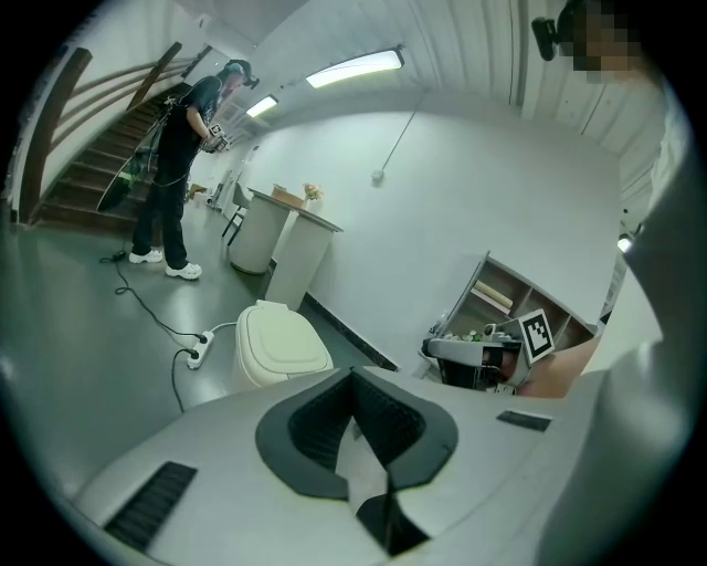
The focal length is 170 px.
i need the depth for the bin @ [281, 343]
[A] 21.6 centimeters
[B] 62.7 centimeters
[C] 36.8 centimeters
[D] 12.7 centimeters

C

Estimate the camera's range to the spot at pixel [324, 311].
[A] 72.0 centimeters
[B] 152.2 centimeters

B

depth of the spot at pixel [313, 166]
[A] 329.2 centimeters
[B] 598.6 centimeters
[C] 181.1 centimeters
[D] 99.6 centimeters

C

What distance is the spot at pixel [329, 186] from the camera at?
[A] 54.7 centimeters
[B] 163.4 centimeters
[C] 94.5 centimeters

B

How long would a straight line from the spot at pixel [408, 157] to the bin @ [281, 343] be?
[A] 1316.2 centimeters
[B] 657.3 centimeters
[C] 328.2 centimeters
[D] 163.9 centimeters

D

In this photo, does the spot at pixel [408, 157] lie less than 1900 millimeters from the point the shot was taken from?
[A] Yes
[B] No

A

